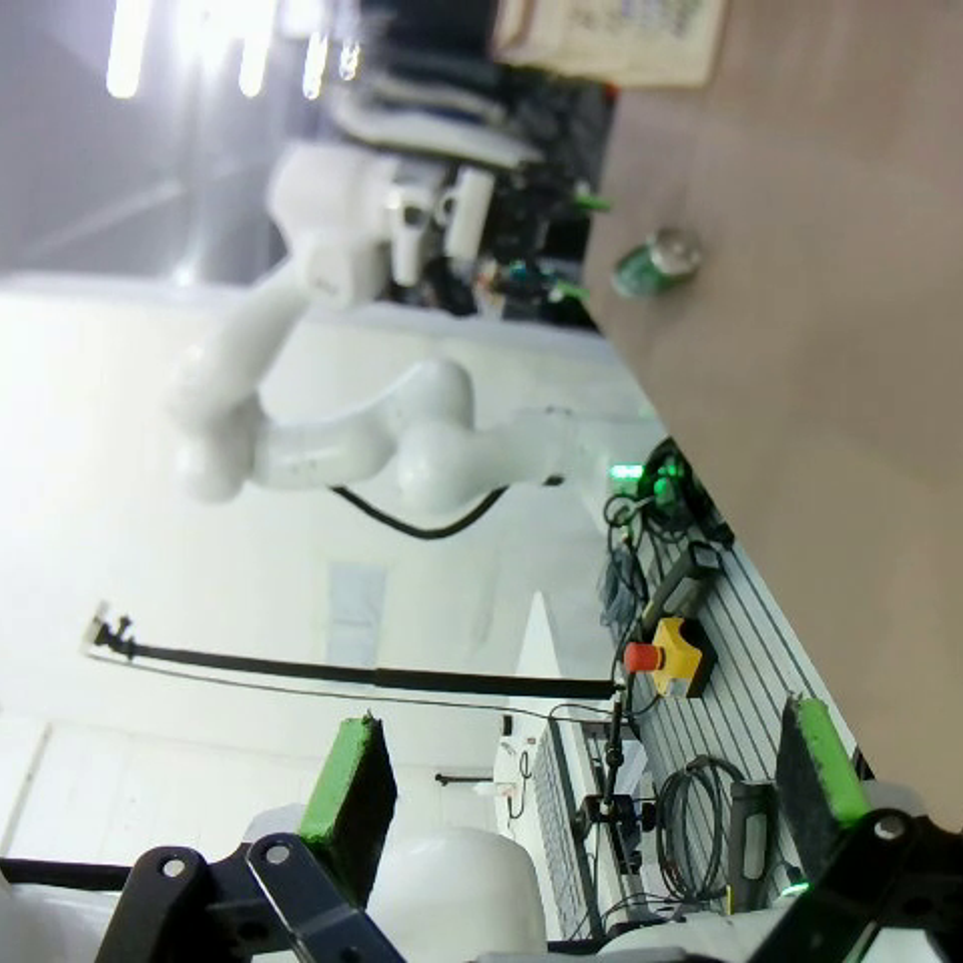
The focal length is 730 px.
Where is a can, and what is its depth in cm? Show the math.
Pixel: (659, 265)
Edge pixels: (643, 245), (671, 286)
Apparent size = √((671 - 643)² + (286 - 245)²) = 50 px
True size ≈ 5.1 cm
Depth = focal length × true size / apparent size = 730 × 5.1 / 50 = 74.5 cm
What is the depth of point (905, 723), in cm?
34.0
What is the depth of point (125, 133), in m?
1.720
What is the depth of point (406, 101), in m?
1.755
